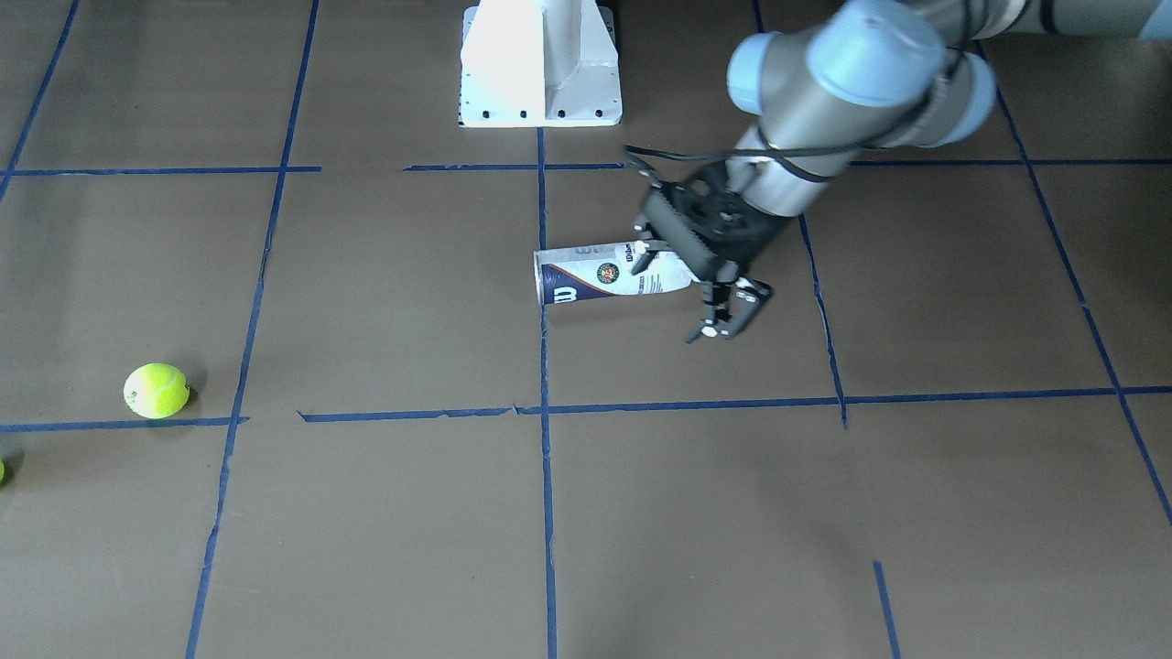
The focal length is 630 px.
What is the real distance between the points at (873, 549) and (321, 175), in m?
0.932
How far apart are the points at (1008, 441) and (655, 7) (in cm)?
90.8
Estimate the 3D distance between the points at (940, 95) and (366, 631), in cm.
76.8
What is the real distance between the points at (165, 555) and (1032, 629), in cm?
102.5
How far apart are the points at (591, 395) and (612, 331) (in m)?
0.099
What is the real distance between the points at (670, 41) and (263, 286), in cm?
78.8
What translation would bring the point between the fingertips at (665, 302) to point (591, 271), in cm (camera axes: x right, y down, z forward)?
-7.6, -5.1, 18.6
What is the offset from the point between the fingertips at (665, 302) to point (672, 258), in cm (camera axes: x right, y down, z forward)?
3.4, -6.9, 19.9
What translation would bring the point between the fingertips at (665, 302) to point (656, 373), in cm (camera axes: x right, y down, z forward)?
1.3, 8.7, 20.3
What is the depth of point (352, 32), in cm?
109.0
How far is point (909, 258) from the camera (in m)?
0.955
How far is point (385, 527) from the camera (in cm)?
76.2
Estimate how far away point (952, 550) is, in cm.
78.1
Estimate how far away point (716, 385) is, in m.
0.859
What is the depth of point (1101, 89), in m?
1.124
